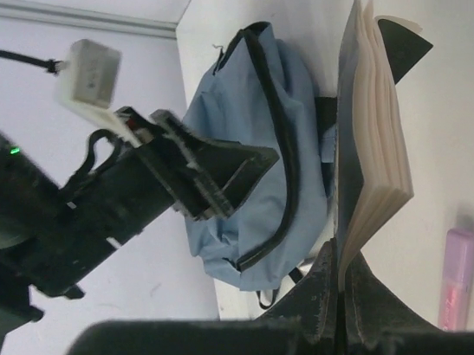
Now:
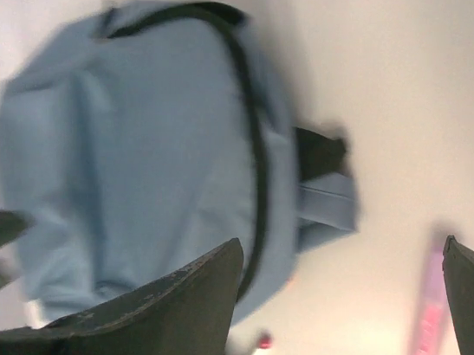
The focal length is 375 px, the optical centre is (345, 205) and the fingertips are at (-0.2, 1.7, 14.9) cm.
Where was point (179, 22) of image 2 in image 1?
[238, 45]
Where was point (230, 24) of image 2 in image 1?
[256, 35]
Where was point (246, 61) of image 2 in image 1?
[265, 58]
